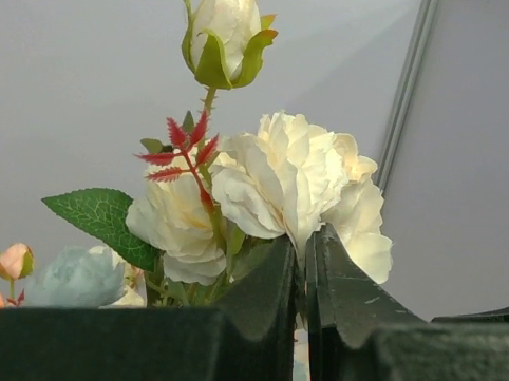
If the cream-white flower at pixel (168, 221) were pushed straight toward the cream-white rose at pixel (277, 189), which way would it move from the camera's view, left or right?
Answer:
Right
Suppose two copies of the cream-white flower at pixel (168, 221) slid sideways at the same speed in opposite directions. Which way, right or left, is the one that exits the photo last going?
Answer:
Right
